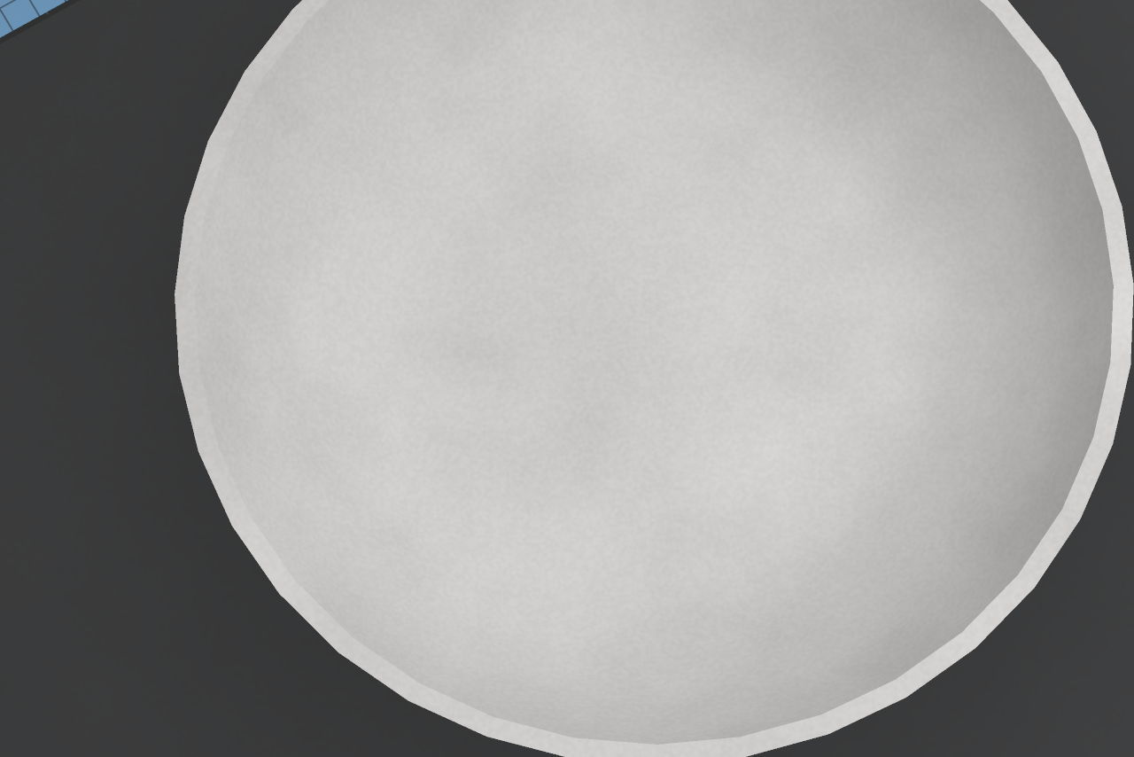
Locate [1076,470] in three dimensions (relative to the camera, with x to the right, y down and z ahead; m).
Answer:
(0.075, 0.013, 0.483)

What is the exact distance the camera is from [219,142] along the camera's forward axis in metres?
0.500

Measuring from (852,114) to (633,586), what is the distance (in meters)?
0.084

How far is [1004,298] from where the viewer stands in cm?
50.6

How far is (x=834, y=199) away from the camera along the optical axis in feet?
1.706

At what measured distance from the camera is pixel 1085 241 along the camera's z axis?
0.497 m

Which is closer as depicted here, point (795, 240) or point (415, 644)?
point (415, 644)

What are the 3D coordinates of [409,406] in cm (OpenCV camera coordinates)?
(-2.4, 0.4, 51.1)

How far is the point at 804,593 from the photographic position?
49.8cm

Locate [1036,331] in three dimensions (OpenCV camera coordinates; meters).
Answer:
(0.072, -0.007, 0.501)

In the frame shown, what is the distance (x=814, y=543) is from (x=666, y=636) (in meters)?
0.028

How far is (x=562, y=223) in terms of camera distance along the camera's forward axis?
0.520m

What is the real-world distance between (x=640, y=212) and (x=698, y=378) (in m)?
0.029

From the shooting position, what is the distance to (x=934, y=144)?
0.515 metres

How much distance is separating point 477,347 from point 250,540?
0.176 feet

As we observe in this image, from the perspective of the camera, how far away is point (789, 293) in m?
0.516

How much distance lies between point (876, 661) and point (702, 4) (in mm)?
112

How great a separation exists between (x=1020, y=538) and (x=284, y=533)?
109 millimetres

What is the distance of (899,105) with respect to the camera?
517mm
